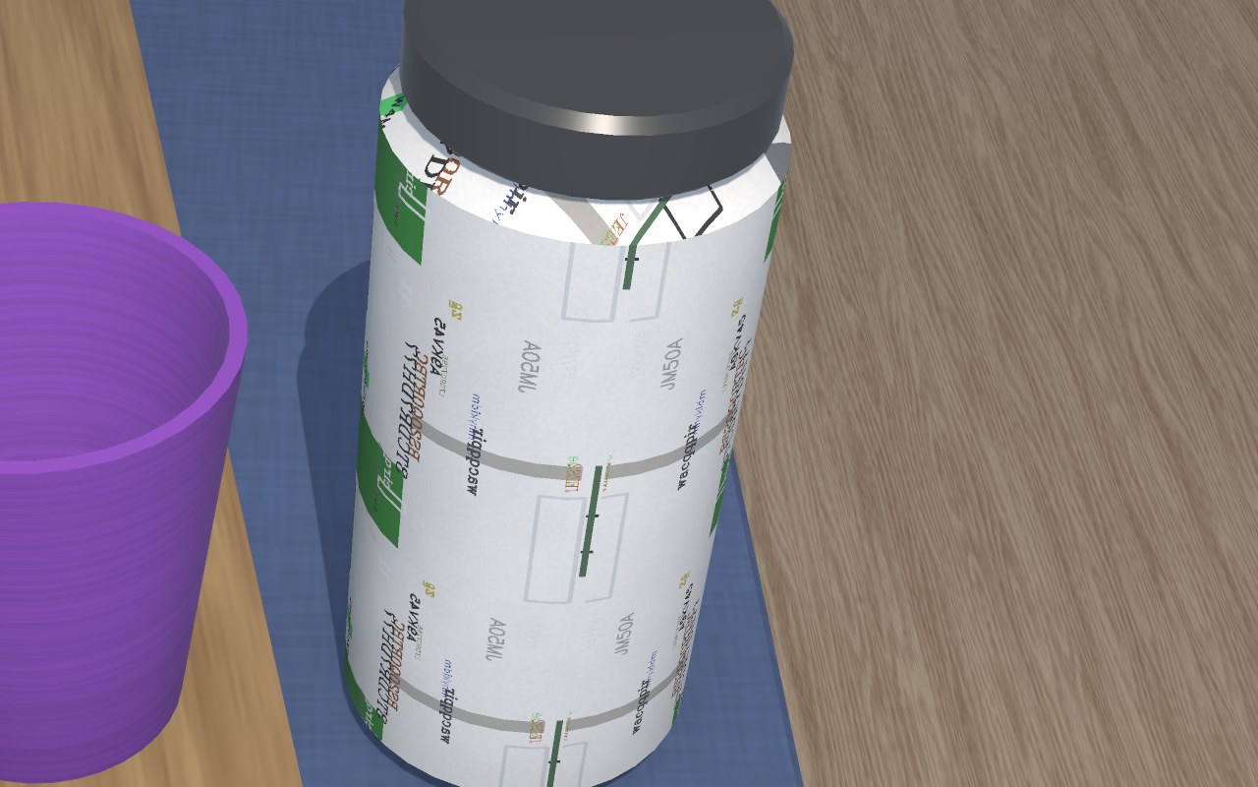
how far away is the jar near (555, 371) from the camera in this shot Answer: 364 millimeters
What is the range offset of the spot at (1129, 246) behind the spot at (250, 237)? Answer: 1627 millimeters
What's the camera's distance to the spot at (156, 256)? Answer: 414 millimeters
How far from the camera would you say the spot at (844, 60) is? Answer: 2381 millimeters
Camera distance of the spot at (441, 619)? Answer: 405 millimeters
